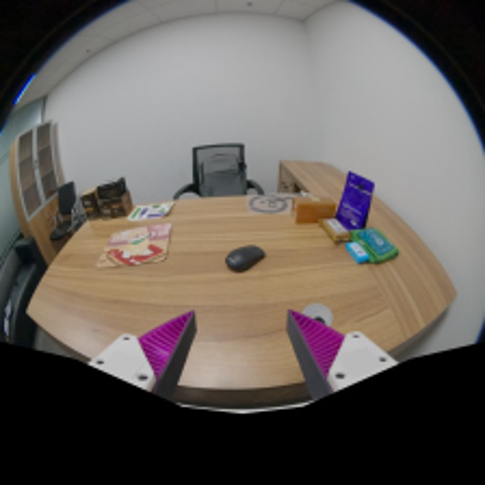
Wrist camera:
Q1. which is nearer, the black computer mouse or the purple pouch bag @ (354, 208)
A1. The black computer mouse

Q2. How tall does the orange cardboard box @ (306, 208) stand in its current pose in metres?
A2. 0.076 m

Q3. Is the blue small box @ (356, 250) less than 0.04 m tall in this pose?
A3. Yes

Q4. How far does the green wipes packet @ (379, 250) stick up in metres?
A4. 0.036 m

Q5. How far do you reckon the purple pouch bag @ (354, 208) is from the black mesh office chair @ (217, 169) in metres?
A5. 1.023 m

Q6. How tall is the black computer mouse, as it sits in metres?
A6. 0.032 m

